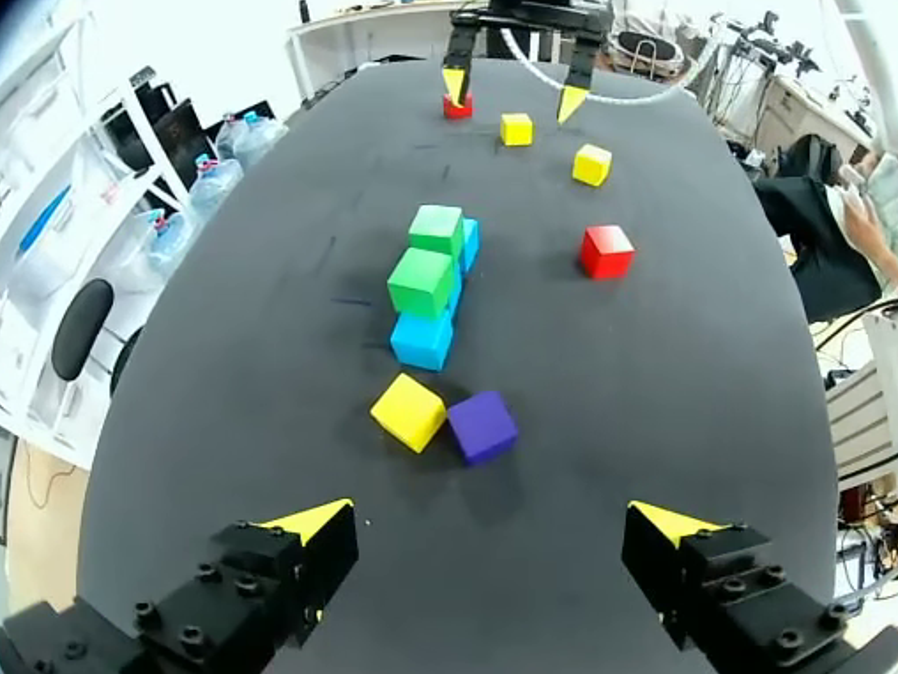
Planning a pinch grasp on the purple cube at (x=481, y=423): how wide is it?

3.1 cm.

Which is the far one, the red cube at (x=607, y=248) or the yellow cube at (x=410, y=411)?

The red cube.

